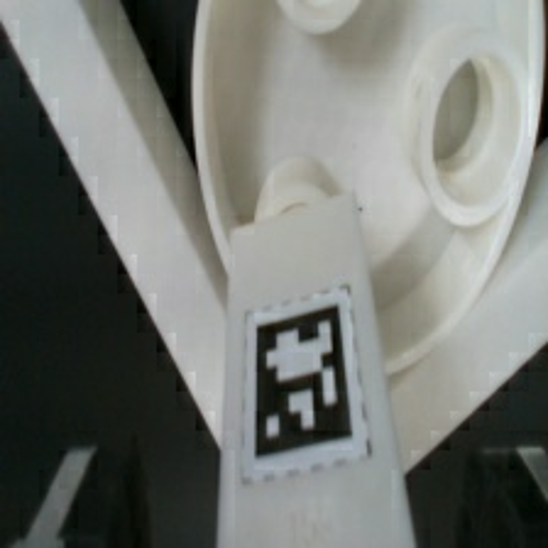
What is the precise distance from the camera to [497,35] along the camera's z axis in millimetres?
112

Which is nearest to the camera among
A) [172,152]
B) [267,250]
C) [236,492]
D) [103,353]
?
[236,492]

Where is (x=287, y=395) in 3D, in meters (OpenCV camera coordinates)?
(0.002, 0.015, 0.083)

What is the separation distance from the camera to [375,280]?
147mm

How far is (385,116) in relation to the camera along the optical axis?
13.5 cm

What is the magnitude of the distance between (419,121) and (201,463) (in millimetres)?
121

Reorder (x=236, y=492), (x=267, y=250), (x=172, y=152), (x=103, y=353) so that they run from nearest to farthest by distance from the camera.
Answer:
(x=236, y=492), (x=267, y=250), (x=172, y=152), (x=103, y=353)

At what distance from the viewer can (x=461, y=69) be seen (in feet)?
0.43

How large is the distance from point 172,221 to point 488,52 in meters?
0.10

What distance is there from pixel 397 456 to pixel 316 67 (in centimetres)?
8.3

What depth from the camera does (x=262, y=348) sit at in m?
0.09

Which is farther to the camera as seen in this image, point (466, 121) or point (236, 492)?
point (466, 121)

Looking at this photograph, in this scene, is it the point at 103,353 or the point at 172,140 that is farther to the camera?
the point at 103,353

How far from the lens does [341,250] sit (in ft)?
0.32

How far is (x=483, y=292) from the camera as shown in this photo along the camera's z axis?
129mm

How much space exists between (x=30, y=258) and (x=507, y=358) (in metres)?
0.18

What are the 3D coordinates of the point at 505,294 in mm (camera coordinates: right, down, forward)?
(73, 5, 125)

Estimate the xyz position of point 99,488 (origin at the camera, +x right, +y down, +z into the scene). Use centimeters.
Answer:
(-3.3, 2.3, 7.1)

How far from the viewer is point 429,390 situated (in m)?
0.13

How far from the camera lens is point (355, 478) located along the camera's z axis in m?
0.07

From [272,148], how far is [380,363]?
0.07 metres

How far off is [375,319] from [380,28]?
6.8cm

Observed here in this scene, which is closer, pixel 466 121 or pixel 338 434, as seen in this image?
pixel 338 434
